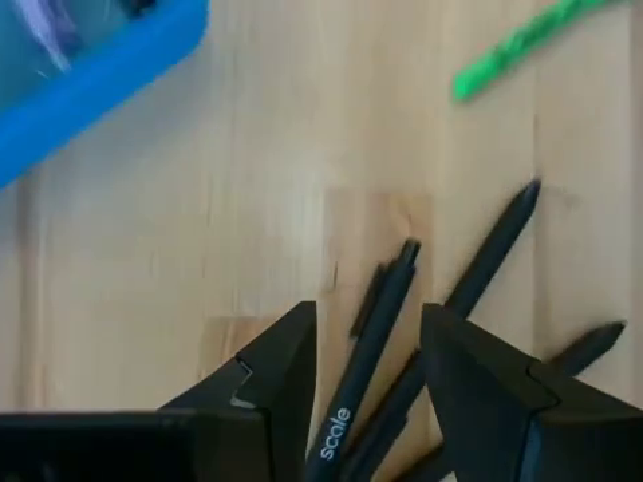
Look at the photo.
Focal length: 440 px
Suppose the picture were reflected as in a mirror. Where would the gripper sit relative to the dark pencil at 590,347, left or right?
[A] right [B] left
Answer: [A]
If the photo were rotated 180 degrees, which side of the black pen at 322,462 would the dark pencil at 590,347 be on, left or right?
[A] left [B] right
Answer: [A]
